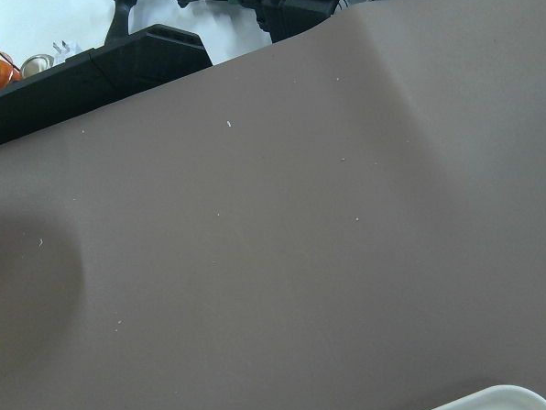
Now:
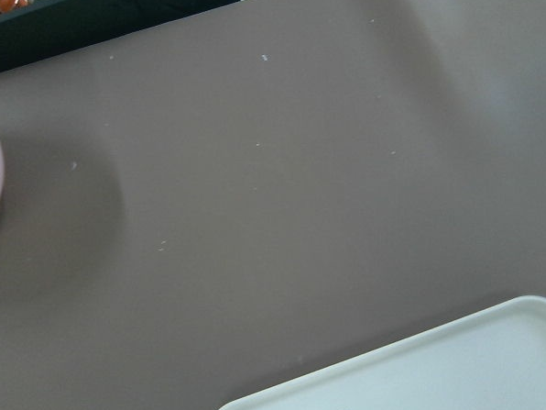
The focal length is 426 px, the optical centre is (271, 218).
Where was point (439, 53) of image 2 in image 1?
[407, 110]
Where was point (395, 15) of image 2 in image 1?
[361, 73]
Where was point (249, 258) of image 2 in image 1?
[205, 337]
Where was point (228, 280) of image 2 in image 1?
[183, 361]
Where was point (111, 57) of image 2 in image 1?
[82, 131]
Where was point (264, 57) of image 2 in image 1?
[228, 123]
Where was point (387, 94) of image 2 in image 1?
[351, 157]
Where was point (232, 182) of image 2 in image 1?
[191, 255]
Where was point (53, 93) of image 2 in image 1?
[28, 168]
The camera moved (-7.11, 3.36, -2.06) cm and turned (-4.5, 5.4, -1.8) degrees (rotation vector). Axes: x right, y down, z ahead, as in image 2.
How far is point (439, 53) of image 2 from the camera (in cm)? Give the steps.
Match in image 1: (407, 110)
Lens distortion: small
Corrected for the turn = (407, 110) rotated by (4.5, -5.4, 1.8) degrees = (370, 81)
Parallax in x = 370 - 439 = -69 px
Pixels from centre = 370 - 271 = 99 px
Depth = (focal length * move right - pixels from centre * move ahead) / parallax = (426 * (-7.11) - 99 * (-2.06)) / (-69) = (-3028.86 - (-203.94)) / (-69) = -2824.92 / (-69) = 40.9 cm
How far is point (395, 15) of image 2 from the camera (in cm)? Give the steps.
Match in image 1: (361, 73)
Lens distortion: small
Corrected for the turn = (361, 73) rotated by (4.5, -5.4, 1.8) degrees = (327, 40)
Parallax in x = 327 - 395 = -68 px
Pixels from centre = 327 - 271 = 56 px
Depth = (focal length * move right - pixels from centre * move ahead) / parallax = (426 * (-7.11) - 56 * (-2.06)) / (-68) = (-3028.86 - (-115.36)) / (-68) = -2913.5 / (-68) = 42.8 cm
